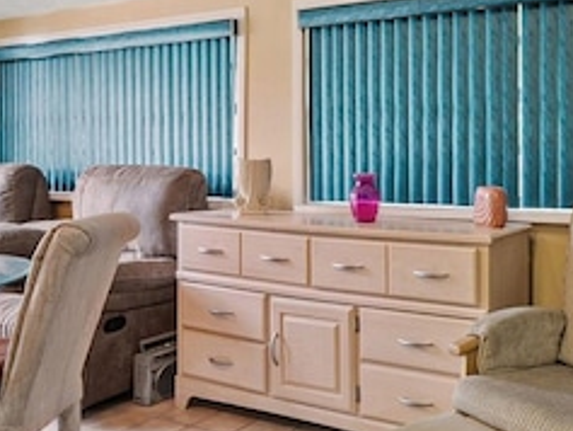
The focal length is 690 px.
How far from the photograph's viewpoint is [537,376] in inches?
84.6

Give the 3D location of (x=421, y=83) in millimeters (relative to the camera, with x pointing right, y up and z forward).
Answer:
(647, 627, 3175)

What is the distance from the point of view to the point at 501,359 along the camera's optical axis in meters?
2.20

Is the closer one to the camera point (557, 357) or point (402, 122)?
point (557, 357)

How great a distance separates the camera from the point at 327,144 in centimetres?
363

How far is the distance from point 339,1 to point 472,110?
3.06 ft

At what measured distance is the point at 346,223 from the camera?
10.0 feet

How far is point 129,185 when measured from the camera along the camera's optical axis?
416cm

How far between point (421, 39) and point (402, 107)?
1.11 feet

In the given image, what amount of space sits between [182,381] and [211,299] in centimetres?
43

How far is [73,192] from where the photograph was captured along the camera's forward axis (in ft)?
16.1

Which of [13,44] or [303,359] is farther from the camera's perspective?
[13,44]

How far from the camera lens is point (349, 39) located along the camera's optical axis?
11.3 ft

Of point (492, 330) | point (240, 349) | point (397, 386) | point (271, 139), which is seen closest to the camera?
point (492, 330)

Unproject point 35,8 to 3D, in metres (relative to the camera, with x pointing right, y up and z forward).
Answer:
(-1.58, 1.38, 4.95)

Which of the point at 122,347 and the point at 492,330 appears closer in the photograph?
the point at 492,330

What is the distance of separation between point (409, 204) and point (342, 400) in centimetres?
96

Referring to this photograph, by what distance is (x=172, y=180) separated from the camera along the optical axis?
3.98 metres

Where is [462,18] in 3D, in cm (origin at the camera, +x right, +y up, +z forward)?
(81, 91, 300)

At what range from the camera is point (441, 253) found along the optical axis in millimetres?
2597

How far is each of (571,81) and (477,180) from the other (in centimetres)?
62

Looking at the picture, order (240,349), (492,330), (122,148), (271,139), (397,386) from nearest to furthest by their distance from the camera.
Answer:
(492,330), (397,386), (240,349), (271,139), (122,148)

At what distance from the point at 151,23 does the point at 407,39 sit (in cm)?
179
